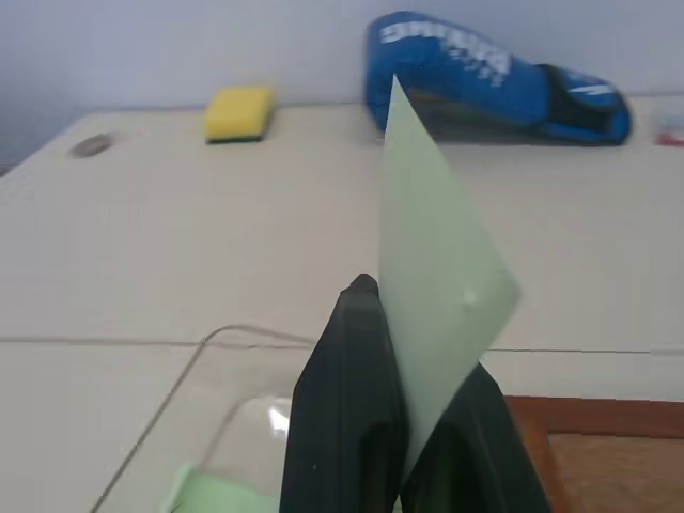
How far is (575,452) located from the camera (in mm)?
189

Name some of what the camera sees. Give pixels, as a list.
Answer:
- green note (439, 288)

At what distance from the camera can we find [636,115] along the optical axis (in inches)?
19.65

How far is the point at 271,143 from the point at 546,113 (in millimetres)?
302

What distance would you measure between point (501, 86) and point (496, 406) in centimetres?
43.3

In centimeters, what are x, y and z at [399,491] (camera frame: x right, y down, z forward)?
(0.9, 3.6, 6.5)

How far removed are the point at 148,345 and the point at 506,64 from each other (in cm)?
41.9

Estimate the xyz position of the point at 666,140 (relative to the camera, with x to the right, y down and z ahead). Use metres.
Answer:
(0.347, -0.127, 0.441)

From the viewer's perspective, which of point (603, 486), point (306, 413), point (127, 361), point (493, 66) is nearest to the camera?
point (306, 413)

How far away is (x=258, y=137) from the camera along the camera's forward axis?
51.0 centimetres

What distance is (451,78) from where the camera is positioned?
41.5 centimetres

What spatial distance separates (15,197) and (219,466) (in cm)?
41.5

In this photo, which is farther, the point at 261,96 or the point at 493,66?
the point at 261,96

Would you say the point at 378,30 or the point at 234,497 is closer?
the point at 234,497

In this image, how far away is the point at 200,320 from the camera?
0.283 meters

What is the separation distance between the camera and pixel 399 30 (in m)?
0.433

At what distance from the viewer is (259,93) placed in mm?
544

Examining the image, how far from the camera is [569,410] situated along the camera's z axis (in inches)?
7.97
